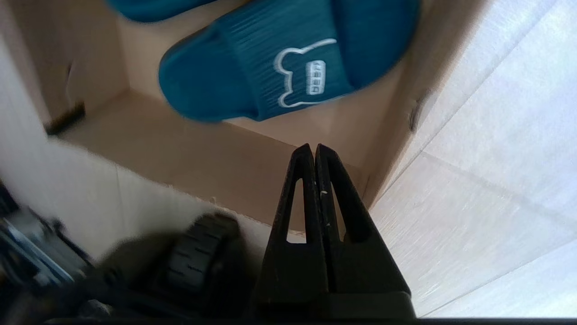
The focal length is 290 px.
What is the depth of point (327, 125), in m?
0.32
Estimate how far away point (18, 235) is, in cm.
73.9
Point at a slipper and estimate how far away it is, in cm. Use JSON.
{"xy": [285, 54], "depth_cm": 23.1}
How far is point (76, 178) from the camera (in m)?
0.59
